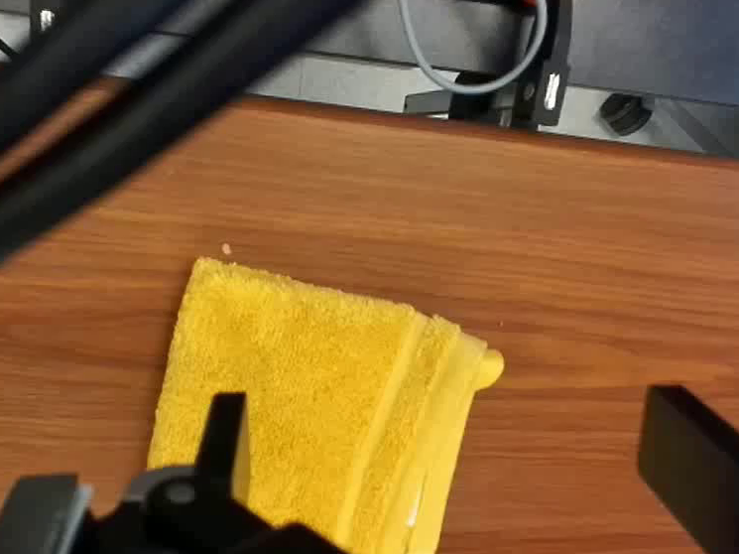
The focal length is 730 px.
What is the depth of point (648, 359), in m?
0.464
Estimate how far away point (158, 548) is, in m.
0.109
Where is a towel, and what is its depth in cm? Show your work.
Position in the image: (302, 392)
Opposite edges: (168, 355), (456, 462)
Apparent size = √((456 − 168)² + (462 − 355)²) = 307 px
Physical size ≈ 18.0 cm
Depth = focal length × physical size / apparent size = 730 × 18.0 / 307 = 42.8 cm
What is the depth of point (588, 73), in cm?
51.3
